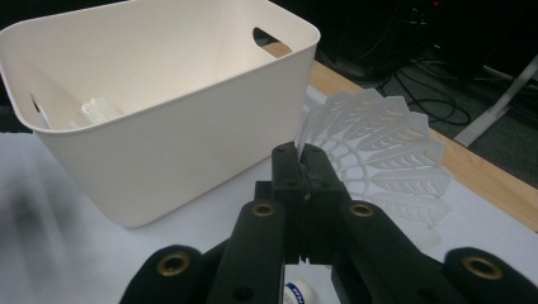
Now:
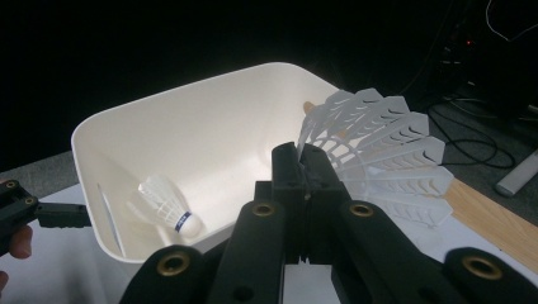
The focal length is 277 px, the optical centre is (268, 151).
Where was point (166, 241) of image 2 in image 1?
[116, 164]
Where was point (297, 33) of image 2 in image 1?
out of view
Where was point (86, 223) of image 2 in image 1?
[19, 126]
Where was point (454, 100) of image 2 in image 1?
[421, 62]
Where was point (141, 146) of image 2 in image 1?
[82, 66]
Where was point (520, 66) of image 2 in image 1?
[479, 25]
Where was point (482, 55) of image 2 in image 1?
[447, 16]
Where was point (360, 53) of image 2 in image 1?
[330, 12]
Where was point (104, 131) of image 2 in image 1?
[35, 42]
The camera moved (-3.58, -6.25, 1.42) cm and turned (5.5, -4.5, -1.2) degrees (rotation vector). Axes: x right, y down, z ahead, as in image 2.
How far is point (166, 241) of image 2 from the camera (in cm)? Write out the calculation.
Match in image 1: (116, 164)
Lens distortion: small
Without the rotation = (116, 164) rotated by (-5.5, 4.5, 1.2) degrees = (142, 187)
Parallax in y = 187 - 241 = -54 px
Pixels from centre = 187 - 151 = 36 px
Depth = (focal length * move down - pixels from centre * move ahead) / parallax = (277 * (-6.25) - 36 * 1.42) / (-54) = (-1731.25 - 51.12) / (-54) = -1782.37 / (-54) = 33.0 cm
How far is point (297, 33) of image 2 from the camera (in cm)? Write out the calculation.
Match in image 1: out of view, so can't triangulate
Depth by eye: about 138.2 cm
